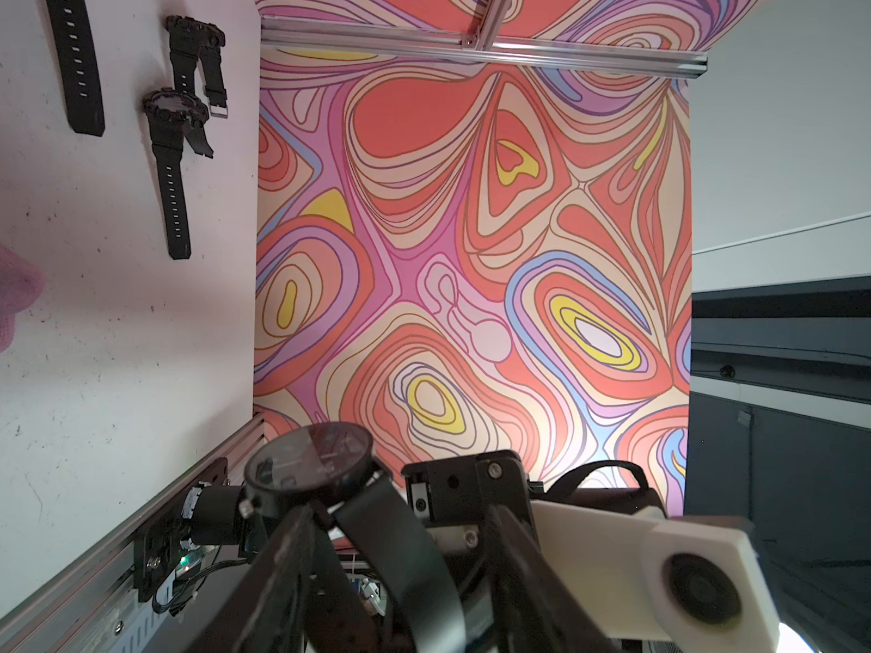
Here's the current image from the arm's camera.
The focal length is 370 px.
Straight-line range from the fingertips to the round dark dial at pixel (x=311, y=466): 3 cm.
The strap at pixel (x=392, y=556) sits 9 cm from the camera.
